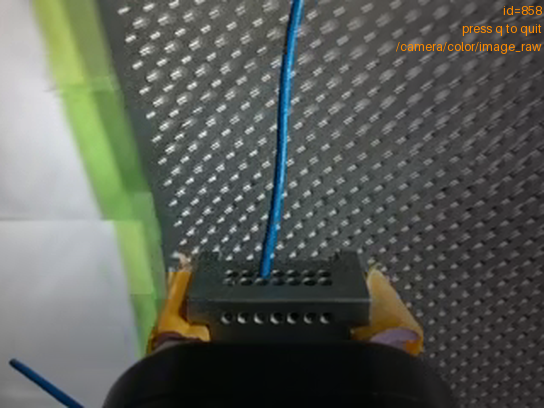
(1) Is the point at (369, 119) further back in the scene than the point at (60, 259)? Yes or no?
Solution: No.
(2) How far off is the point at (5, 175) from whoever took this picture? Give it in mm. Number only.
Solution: 465
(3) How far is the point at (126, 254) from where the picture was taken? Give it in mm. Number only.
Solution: 484
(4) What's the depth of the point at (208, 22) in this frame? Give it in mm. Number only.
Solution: 388
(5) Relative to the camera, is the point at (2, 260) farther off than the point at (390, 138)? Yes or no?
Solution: Yes.
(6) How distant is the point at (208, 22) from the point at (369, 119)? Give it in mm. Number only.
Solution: 144
